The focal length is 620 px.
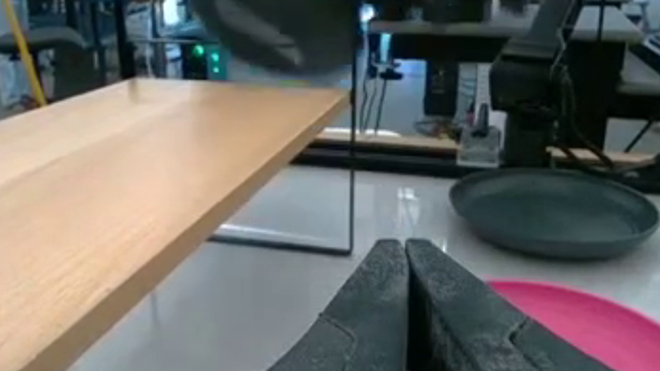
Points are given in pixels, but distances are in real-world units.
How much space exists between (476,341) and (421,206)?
23.54 inches

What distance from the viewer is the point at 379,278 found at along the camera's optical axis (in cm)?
8.7

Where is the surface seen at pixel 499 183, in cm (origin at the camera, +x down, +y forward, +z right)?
(-0.3, 68.3, 18.9)

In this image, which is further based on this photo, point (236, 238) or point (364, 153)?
point (364, 153)

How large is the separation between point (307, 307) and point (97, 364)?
15.3cm

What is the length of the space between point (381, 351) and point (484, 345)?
1.1 cm

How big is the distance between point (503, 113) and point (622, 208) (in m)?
0.183

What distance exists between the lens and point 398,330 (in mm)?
72

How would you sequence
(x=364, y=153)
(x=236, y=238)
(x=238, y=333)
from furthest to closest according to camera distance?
(x=364, y=153) > (x=236, y=238) > (x=238, y=333)

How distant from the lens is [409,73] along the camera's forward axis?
1175mm

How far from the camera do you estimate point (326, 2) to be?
20.37 inches

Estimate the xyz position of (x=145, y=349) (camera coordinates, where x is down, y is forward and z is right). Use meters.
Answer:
(0.114, 0.437, -0.129)

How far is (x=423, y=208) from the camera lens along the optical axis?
2.147ft

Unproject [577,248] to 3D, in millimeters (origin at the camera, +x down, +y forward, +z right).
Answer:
(54, 526, 213)

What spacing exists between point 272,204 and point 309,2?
239mm

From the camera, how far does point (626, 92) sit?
3.193ft

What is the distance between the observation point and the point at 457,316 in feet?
0.243

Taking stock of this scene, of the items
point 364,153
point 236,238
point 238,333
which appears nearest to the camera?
point 238,333

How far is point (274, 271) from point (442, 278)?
452mm

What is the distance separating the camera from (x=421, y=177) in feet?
2.442

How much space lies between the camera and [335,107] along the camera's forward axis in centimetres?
48.4

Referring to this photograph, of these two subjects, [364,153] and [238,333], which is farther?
[364,153]
